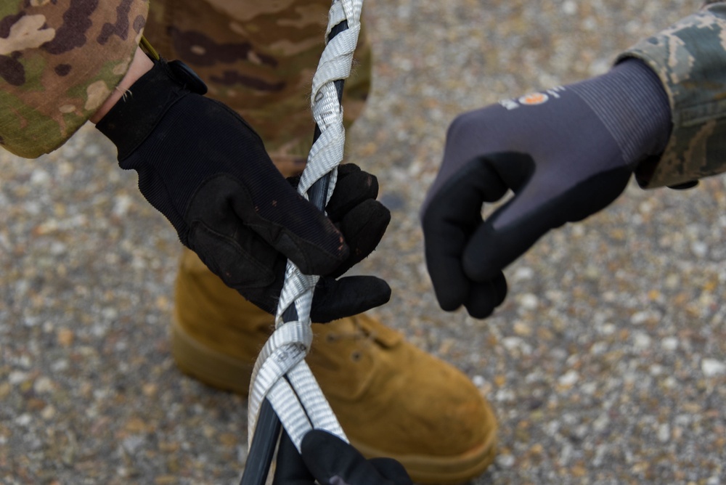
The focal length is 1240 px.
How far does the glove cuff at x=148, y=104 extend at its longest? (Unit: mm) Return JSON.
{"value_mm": 71}

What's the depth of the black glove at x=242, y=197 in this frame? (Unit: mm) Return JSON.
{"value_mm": 785}

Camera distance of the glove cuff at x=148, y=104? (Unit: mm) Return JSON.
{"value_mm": 821}

